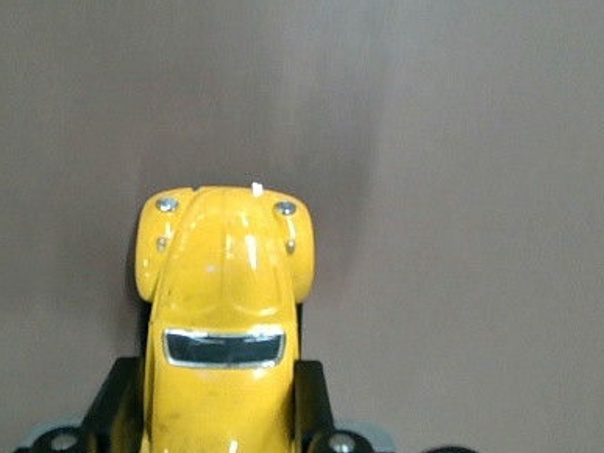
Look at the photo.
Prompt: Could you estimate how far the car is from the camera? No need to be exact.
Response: It's 14 cm away.

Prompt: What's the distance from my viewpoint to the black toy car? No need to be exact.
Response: I can't tell, because I don't see any black toy car.

